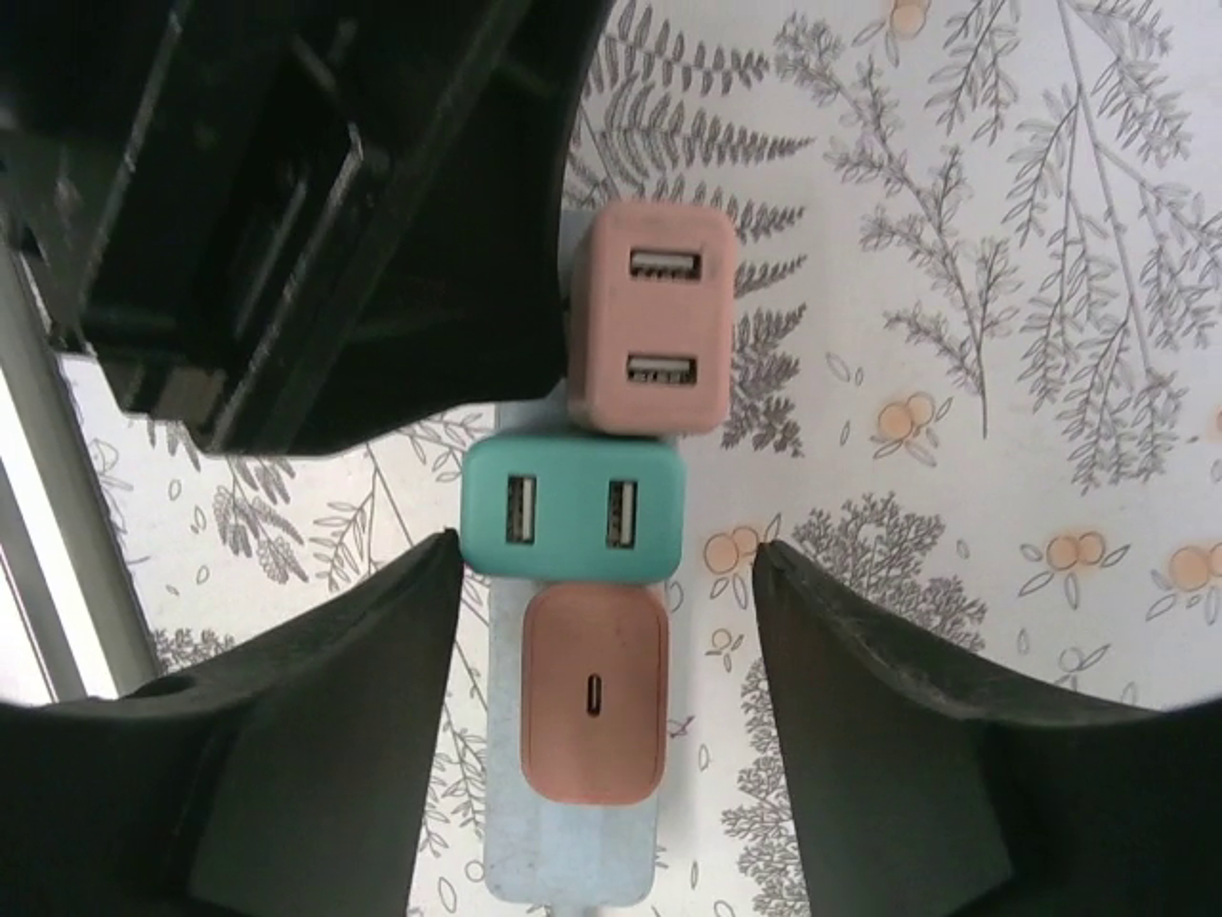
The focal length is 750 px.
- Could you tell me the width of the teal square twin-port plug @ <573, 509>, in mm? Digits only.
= 26
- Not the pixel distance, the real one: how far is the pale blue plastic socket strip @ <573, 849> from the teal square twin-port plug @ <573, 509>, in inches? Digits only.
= 4.2
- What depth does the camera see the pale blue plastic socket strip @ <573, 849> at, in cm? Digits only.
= 18.9
